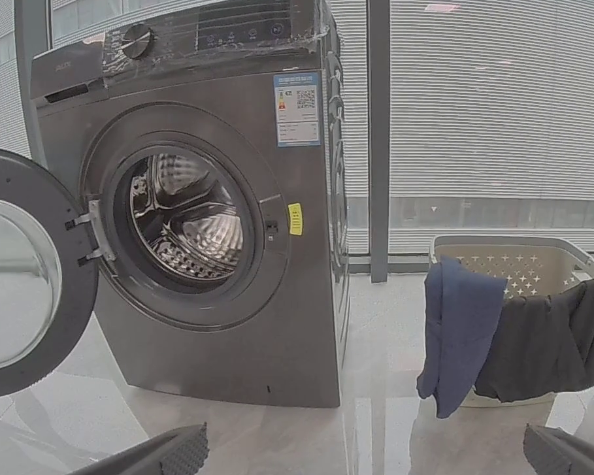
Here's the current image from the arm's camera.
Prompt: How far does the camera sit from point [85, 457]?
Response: 65.9 cm

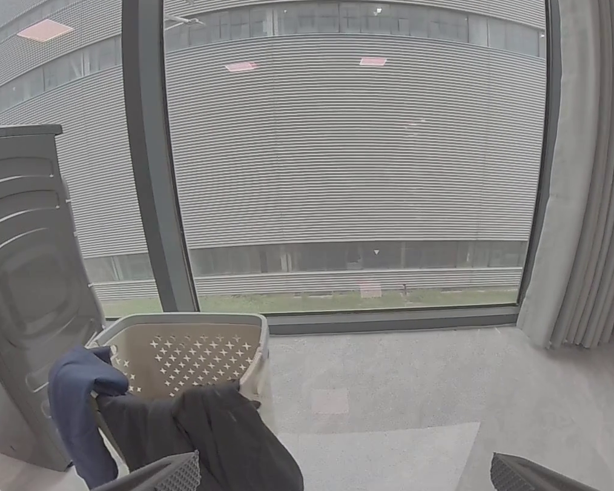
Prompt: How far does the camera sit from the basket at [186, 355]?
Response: 70.3 cm

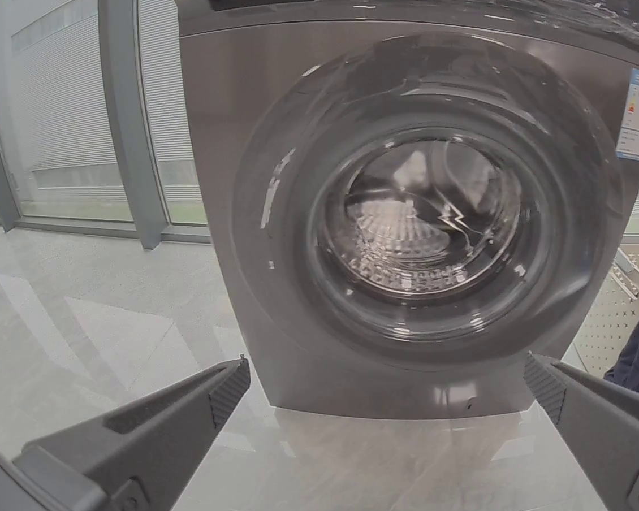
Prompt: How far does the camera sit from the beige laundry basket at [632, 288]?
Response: 40.9 cm

